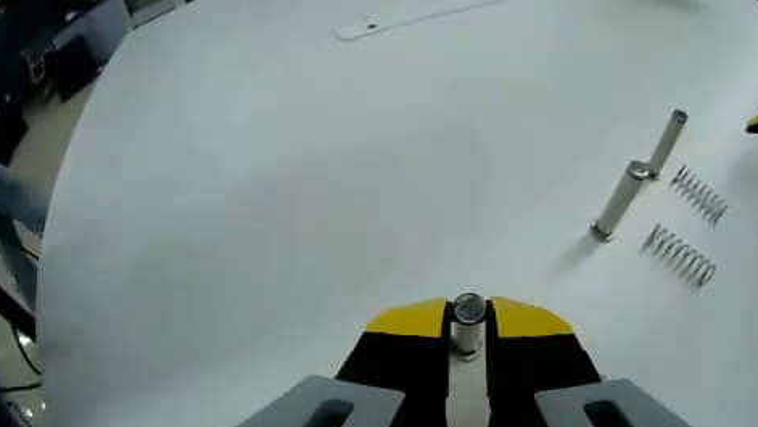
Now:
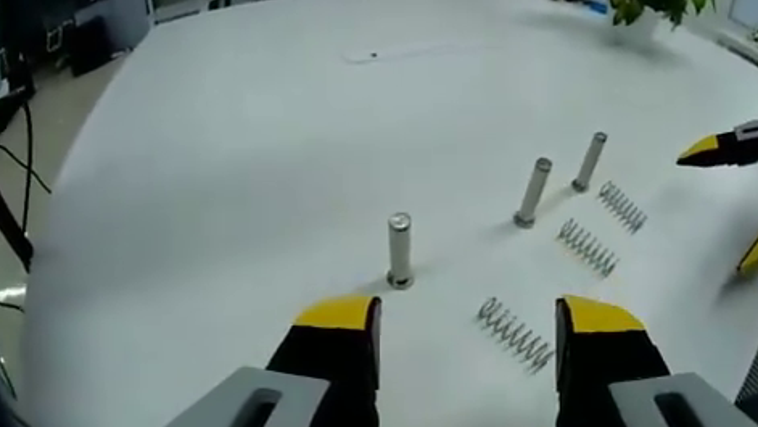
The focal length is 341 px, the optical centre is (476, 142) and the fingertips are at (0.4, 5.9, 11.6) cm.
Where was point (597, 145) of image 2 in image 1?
[676, 127]
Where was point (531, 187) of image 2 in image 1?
[618, 195]
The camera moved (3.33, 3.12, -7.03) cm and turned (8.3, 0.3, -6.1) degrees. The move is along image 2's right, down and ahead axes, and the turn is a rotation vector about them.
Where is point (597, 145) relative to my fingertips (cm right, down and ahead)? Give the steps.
In image 1: (676, 127)
Lens distortion: too large to triangulate
Estimated depth ≈ 27.4 cm
Right of the camera ≈ 10.2 cm
Down from the camera ≈ 0.3 cm
Offset = (right, down, depth) - fingertips = (10.2, 0.3, 27.4) - (0.4, 5.9, 11.6) = (9.8, -5.6, 15.8) cm
If I closed now, would that point be between the fingertips? no
